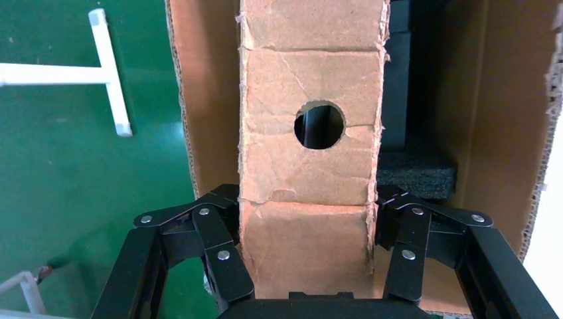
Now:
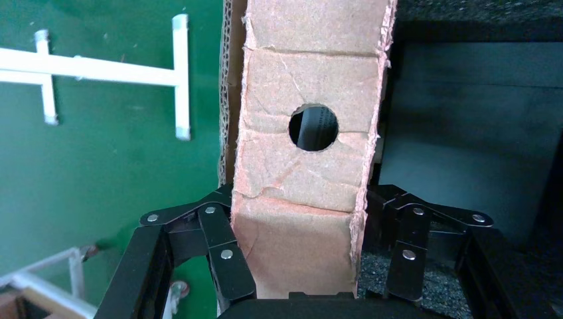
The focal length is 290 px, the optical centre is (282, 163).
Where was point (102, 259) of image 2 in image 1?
[58, 278]
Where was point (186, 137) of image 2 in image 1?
[128, 132]
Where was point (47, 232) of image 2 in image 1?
out of view
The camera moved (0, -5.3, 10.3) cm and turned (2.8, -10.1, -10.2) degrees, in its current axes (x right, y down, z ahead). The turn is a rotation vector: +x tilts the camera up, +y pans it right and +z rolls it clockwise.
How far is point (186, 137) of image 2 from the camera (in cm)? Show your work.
Same point in image 1: (128, 132)
Lens distortion: small
Without the rotation = (128, 132) rotated by (-2.8, 10.1, 10.2) degrees = (195, 128)
Parallax in x = 195 − 186 = 9 px, too small to triangulate
Depth by eye ≈ 131.8 cm
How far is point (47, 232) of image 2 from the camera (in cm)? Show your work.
Same point in image 1: out of view, so can't triangulate
Depth by eye ≈ 193.0 cm
